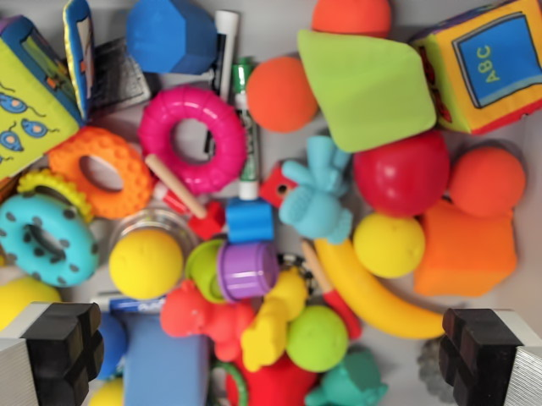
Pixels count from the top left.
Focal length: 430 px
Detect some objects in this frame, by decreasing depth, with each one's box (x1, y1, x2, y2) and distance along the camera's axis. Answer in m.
1. blue block: [119, 313, 210, 406], 0.410 m
2. yellow banana toy: [315, 239, 444, 339], 0.399 m
3. yellow ball: [0, 277, 61, 331], 0.393 m
4. blue block: [225, 199, 274, 244], 0.386 m
5. yellow banana toy: [241, 266, 308, 372], 0.374 m
6. purple toy cup: [218, 242, 279, 302], 0.373 m
7. yellow ball: [354, 213, 425, 278], 0.369 m
8. yellow ball: [109, 229, 183, 299], 0.366 m
9. teal spotted ring toy: [0, 192, 98, 287], 0.366 m
10. orange ball: [449, 147, 526, 217], 0.362 m
11. orange ring toy: [48, 126, 152, 219], 0.361 m
12. light blue animal toy: [279, 135, 353, 244], 0.357 m
13. pink ring toy: [138, 86, 246, 195], 0.354 m
14. red ball: [354, 130, 450, 217], 0.335 m
15. orange ball: [246, 57, 318, 133], 0.333 m
16. blue block: [126, 0, 218, 74], 0.311 m
17. light green block: [298, 30, 436, 152], 0.287 m

